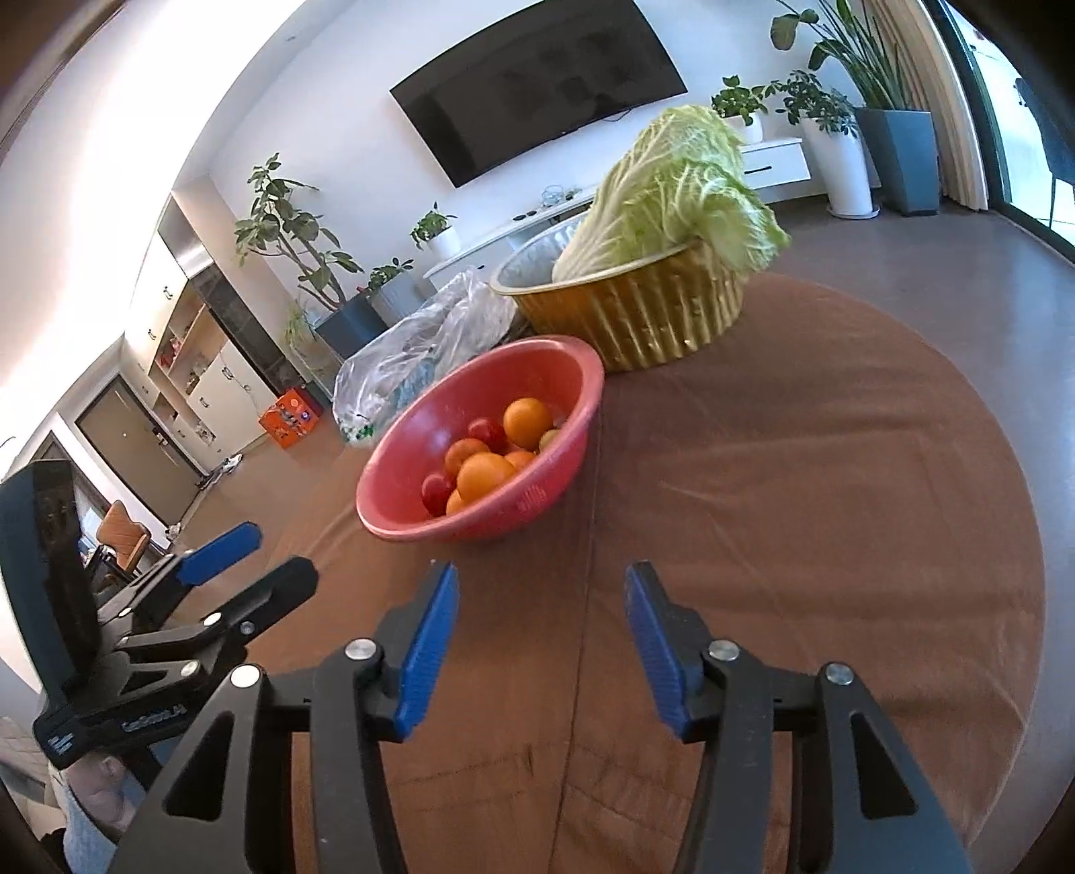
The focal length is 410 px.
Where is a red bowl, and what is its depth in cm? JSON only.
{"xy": [557, 371], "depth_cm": 29.9}
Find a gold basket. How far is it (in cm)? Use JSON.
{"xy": [651, 310], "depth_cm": 28.0}
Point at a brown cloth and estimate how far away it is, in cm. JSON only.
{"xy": [811, 481], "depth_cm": 18.1}
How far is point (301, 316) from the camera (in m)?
2.364
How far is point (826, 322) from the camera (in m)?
0.253
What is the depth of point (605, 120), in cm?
149.9
